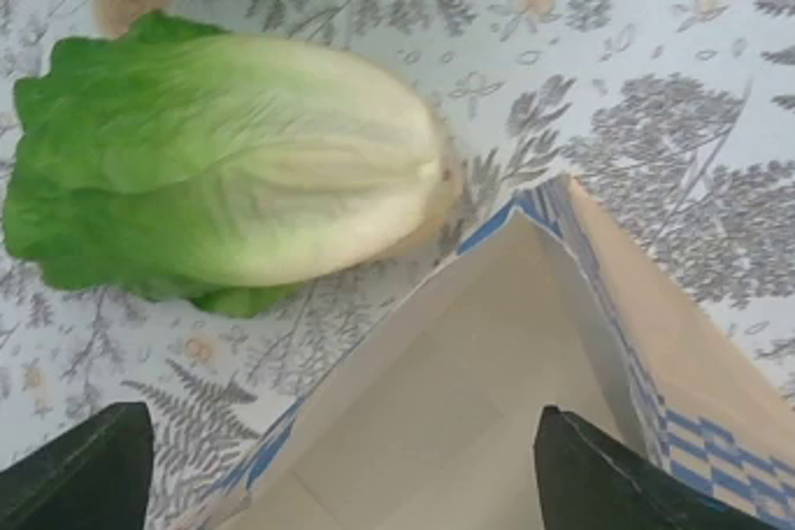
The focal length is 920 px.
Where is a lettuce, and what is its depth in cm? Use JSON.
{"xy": [219, 173], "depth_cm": 32.2}
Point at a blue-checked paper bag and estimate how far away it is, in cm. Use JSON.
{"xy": [440, 521], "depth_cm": 40.6}
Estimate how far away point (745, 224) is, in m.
0.365
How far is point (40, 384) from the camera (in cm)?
47.0
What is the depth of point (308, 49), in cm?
33.2
